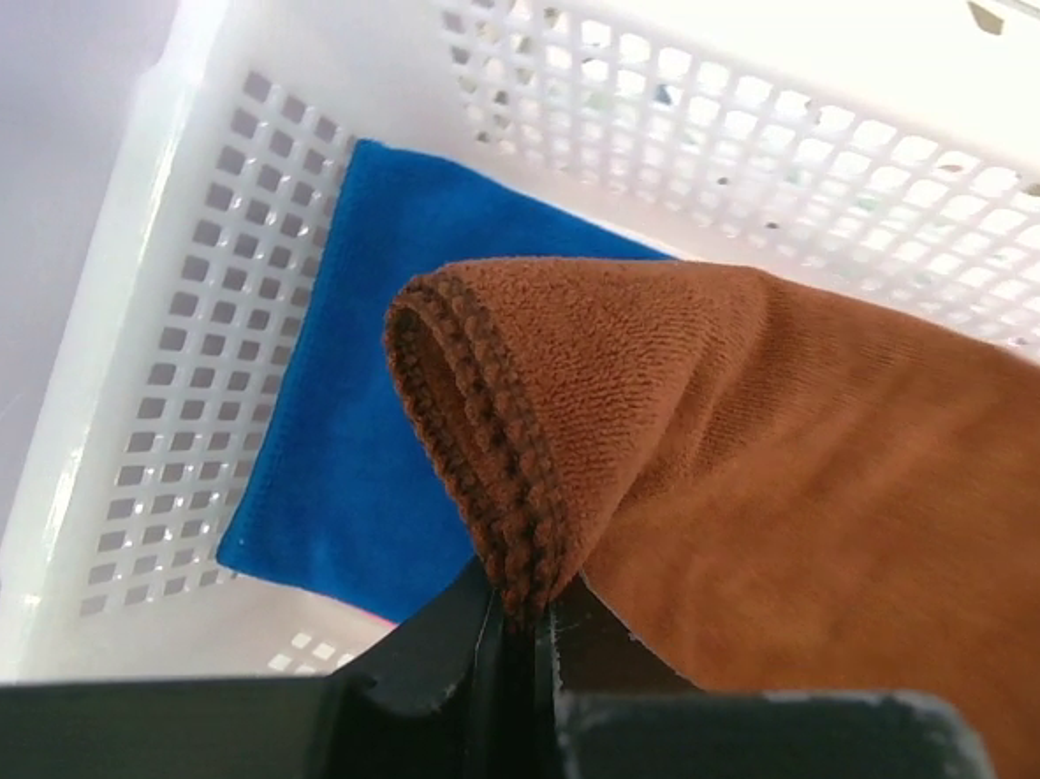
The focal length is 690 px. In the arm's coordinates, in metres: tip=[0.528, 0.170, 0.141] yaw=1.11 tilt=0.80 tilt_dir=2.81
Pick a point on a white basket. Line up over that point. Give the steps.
White basket: at (922, 167)
Where the gripper would land: (556, 510)
Error right in the picture ≈ 0.091 m
Error up in the picture ≈ 0.088 m
Picture right, in the arm's axes = (cos(yaw), sin(yaw)) = (cos(1.11), sin(1.11)) = (0.445, 0.896)
Picture up, in the arm's axes = (-sin(yaw), cos(yaw)) = (-0.896, 0.445)
Move = error right × picture right + error up × picture up = 0.091 × (0.445, 0.896) + 0.088 × (-0.896, 0.445) = (-0.038, 0.121) m
Target = tip + move = (0.528, 0.170) + (-0.038, 0.121) = (0.490, 0.291) m
Distance to move = √((-0.038)² + 0.121²) = 0.127 m
Lined up before the move (within 0.02 m)? 0.127 ≥ 0.02, so no
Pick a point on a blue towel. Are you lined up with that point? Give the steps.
Blue towel: at (344, 517)
Where the gripper would land: (556, 510)
Error right in the picture ≈ -0.079 m
Error up in the picture ≈ -0.011 m
Picture right, in the arm's axes = (cos(yaw), sin(yaw)) = (cos(1.11), sin(1.11)) = (0.445, 0.896)
Picture up, in the arm's axes = (-sin(yaw), cos(yaw)) = (-0.896, 0.445)
Move = error right × picture right + error up × picture up = -0.079 × (0.445, 0.896) + (-0.011) × (-0.896, 0.445) = (-0.025, -0.076) m
Target = tip + move = (0.528, 0.170) + (-0.025, -0.076) = (0.503, 0.094) m
Distance to move = √((-0.025)² + (-0.076)²) = 0.080 m
Lined up (within 0.02 m)? 0.080 ≥ 0.02, so no
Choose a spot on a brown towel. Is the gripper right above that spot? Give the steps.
Brown towel: at (817, 491)
Where the gripper would land: (556, 510)
Error right in the picture ≈ 0.070 m
Error up in the picture ≈ 0.006 m
Picture right, in the arm's axes = (cos(yaw), sin(yaw)) = (cos(1.11), sin(1.11)) = (0.445, 0.896)
Picture up, in the arm's axes = (-sin(yaw), cos(yaw)) = (-0.896, 0.445)
Move = error right × picture right + error up × picture up = 0.070 × (0.445, 0.896) + 0.006 × (-0.896, 0.445) = (0.026, 0.065) m
Target = tip + move = (0.528, 0.170) + (0.026, 0.065) = (0.554, 0.235) m
Distance to move = √(0.026² + 0.065²) = 0.070 m
Lined up (within 0.02 m)? 0.070 ≥ 0.02, so no
